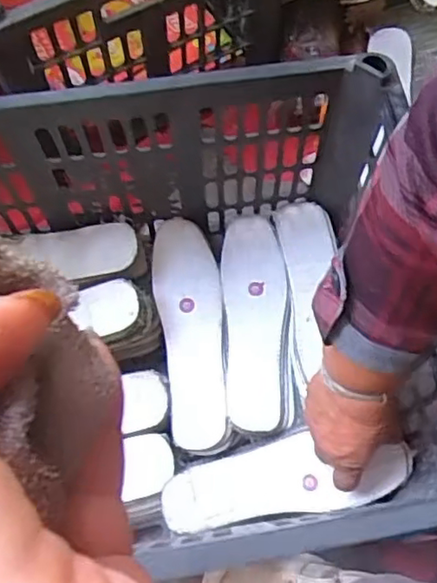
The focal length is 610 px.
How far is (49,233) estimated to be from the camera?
0.63m

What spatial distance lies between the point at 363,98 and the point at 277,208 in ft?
0.66

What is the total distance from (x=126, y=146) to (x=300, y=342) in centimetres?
26.1

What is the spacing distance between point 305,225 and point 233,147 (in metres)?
0.14

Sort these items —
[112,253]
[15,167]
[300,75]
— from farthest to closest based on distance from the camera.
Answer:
[112,253] > [15,167] > [300,75]

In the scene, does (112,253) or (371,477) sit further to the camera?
(112,253)

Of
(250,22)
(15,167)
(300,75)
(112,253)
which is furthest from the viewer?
(250,22)

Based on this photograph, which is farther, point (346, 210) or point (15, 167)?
point (346, 210)

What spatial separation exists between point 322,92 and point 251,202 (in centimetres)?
17.5

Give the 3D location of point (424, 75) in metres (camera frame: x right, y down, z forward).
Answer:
(0.247, -0.259, 0.696)

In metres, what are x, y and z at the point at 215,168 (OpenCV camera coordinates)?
(-0.003, -0.121, 0.589)

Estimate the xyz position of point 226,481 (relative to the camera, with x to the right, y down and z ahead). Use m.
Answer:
(0.008, 0.171, 0.574)

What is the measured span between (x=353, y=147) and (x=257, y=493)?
32.7cm

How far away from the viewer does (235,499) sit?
0.57 m

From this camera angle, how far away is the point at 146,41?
63.4 centimetres

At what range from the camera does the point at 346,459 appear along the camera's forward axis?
1.635 feet

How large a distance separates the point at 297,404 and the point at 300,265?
5.63 inches

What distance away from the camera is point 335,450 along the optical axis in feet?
1.64

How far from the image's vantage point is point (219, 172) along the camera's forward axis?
1.954ft

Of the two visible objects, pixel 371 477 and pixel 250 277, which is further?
pixel 250 277

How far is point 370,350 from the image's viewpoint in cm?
41.5

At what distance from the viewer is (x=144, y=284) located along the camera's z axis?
0.67 meters

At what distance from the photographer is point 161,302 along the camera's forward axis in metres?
0.66
